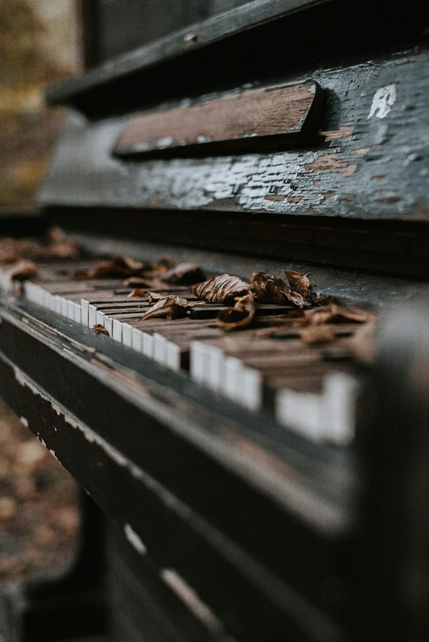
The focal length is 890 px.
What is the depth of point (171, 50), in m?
1.458
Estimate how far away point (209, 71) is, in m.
1.451
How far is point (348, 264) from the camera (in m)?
1.086
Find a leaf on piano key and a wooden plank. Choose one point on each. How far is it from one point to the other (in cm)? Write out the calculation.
Leaf on piano key: at (113, 268), depth: about 137.5 cm
Wooden plank: at (225, 121), depth: about 130.3 cm
Gap in the image plane: about 27.3 cm
Depth gap = 137.5 - 130.3 = 7.2 cm
Total distance = sqrt(gap in the image plane^2 + depth gap^2) = sqrt(27.3^2 + 7.2^2) = 28.2 cm
